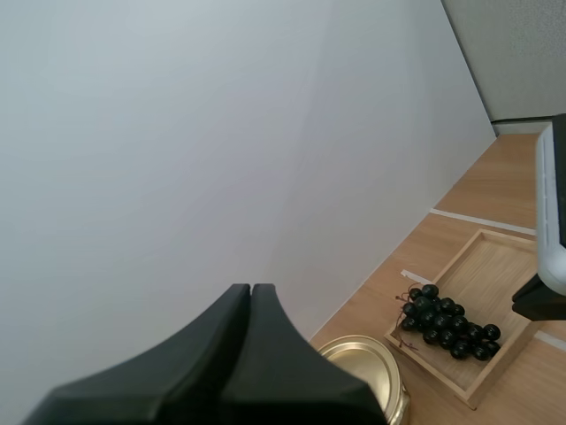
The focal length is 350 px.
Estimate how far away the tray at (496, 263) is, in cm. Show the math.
Actual span ≈ 16.4 cm
Opposite edges: (439, 274), (525, 344)
Span in pixels = √((525 - 439)² + (344 - 274)²) = 111 px
Distance from the camera = focal length × actual span / span in pixels = 350 × 16.4 / 111 = 51.7 cm
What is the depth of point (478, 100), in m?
0.77
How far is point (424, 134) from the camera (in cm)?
72.4
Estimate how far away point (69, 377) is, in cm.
51.3
